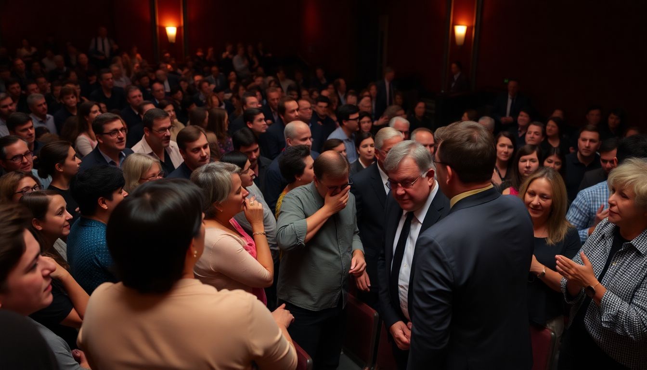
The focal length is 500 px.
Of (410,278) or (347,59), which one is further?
(347,59)

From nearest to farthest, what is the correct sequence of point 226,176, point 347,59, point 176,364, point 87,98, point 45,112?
point 176,364 < point 226,176 < point 45,112 < point 87,98 < point 347,59

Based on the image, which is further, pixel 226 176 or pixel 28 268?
pixel 226 176

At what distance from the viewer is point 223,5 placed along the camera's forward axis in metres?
15.7

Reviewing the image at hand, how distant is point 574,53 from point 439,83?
11.5 ft

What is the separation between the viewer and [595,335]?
247 cm

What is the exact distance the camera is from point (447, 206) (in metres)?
2.57

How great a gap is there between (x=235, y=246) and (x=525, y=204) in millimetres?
1843

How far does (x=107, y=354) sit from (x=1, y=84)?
30.0ft

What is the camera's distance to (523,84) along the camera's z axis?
32.2 feet

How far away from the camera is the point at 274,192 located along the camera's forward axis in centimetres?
400

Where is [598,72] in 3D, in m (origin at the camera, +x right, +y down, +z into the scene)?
(4.62, -1.89, 8.45)

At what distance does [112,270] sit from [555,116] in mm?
6132

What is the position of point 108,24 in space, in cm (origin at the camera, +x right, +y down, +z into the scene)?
(-647, -482, 1509)

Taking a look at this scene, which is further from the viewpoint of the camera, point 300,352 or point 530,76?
point 530,76

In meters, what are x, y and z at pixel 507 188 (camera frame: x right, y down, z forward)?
(1.40, 0.03, 3.81)

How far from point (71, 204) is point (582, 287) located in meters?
3.23

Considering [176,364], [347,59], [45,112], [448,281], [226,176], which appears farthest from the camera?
[347,59]

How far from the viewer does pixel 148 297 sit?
1.30 m

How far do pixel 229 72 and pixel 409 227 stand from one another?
12.4 m

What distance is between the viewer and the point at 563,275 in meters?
2.49

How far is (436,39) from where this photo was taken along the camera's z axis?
11.8 m

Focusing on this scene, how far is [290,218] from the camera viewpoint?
2648 mm
